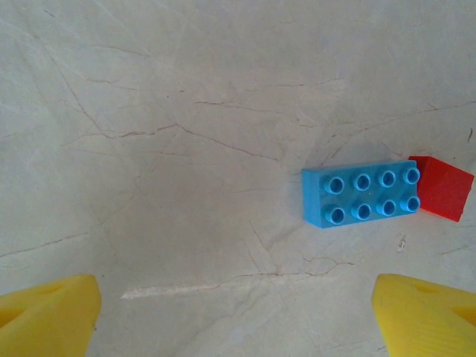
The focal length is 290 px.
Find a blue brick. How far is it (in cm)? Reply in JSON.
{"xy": [343, 195], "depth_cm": 15.6}
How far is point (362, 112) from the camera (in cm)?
17.6
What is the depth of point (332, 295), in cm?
18.3
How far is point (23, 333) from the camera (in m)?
0.06
